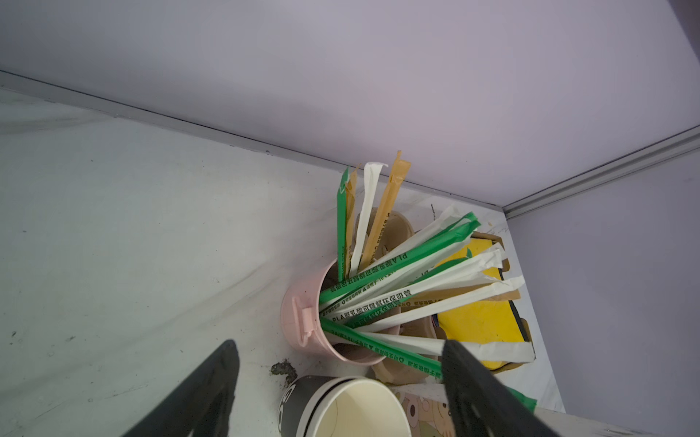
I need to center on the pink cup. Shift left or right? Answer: Left, that's it.
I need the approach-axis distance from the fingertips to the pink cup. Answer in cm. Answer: About 10.8 cm.
